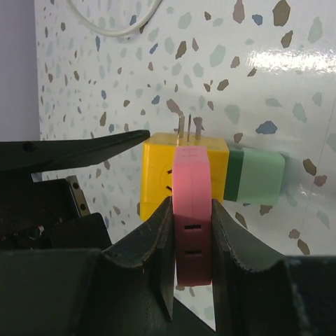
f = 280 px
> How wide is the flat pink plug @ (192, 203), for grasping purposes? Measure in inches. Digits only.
0.6
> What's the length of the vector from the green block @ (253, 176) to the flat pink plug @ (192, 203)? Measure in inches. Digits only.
4.2
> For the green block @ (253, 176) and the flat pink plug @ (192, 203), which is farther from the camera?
green block
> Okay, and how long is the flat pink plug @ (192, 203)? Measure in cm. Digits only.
6.7
